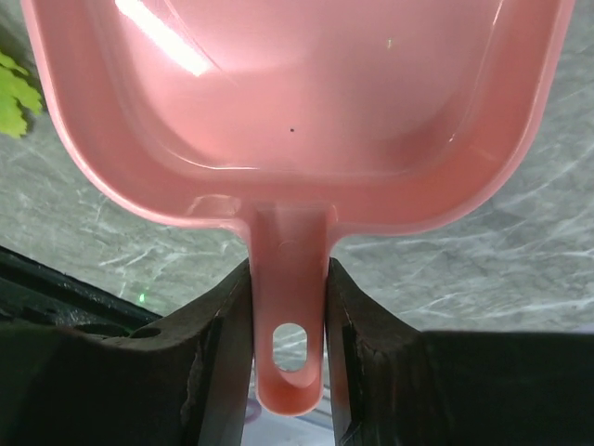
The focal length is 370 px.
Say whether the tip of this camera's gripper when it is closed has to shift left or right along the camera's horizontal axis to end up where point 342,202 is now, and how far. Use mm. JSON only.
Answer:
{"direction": "right", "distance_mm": 19}

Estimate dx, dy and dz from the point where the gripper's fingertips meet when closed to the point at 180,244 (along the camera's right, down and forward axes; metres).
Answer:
(-0.065, -0.005, 0.060)

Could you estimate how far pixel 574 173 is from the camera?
0.173 meters

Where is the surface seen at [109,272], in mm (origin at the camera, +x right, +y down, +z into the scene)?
(-122, 32, 227)

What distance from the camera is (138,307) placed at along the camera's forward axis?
0.252 meters

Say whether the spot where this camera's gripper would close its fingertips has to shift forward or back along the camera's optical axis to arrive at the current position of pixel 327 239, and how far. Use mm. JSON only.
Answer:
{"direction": "back", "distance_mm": 32}

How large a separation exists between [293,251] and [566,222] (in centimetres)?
16.5

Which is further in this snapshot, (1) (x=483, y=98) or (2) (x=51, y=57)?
(1) (x=483, y=98)

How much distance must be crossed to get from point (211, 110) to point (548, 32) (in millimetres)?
106

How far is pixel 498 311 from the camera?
25.4cm

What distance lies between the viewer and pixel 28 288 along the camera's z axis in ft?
0.743

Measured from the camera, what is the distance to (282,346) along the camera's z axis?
288 mm

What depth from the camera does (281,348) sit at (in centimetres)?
29.2

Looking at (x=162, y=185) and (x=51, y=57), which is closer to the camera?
(x=51, y=57)

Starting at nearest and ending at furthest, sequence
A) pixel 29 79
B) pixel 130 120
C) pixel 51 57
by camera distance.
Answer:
pixel 51 57 < pixel 130 120 < pixel 29 79

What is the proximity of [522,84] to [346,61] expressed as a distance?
5.4cm

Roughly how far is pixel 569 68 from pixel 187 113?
0.476 feet

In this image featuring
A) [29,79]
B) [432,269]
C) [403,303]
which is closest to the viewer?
[29,79]

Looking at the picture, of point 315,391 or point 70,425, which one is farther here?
point 315,391

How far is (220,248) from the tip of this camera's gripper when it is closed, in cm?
7.5

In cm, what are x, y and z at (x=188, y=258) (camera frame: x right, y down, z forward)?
(-6.9, 2.2, 21.7)

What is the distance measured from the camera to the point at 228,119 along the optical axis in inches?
5.09

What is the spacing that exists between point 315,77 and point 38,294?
0.739 ft

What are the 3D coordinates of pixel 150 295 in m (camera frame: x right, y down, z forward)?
(-0.102, 0.050, 0.243)

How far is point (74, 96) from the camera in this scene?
10.3cm

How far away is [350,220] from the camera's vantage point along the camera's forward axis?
0.382 ft
